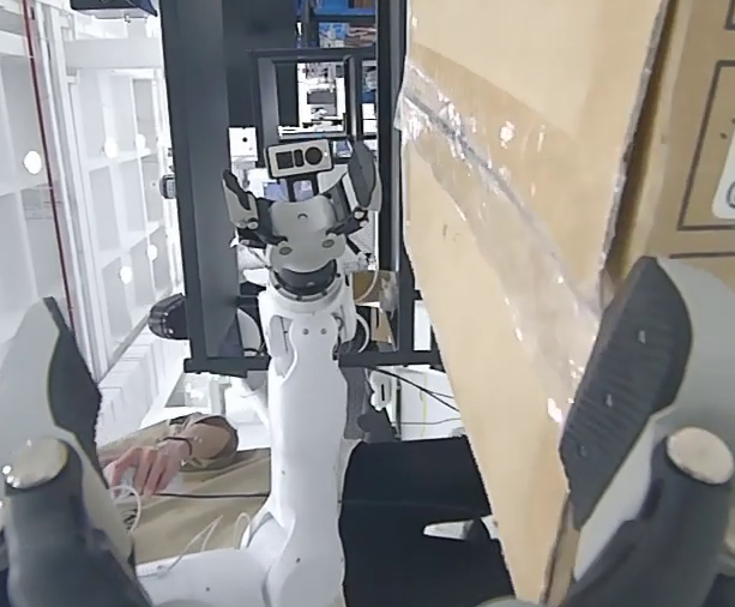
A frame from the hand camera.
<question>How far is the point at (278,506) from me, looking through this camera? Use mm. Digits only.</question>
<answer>654</answer>
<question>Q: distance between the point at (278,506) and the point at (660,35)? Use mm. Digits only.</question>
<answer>636</answer>
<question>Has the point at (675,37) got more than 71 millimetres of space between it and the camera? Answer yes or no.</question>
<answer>Yes.</answer>
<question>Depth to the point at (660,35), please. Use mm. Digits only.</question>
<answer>98</answer>
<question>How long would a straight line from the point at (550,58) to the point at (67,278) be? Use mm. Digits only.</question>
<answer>6198</answer>
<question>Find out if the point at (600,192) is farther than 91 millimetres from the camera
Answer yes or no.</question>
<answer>Yes.</answer>
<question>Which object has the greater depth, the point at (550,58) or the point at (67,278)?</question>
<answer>point at (67,278)</answer>
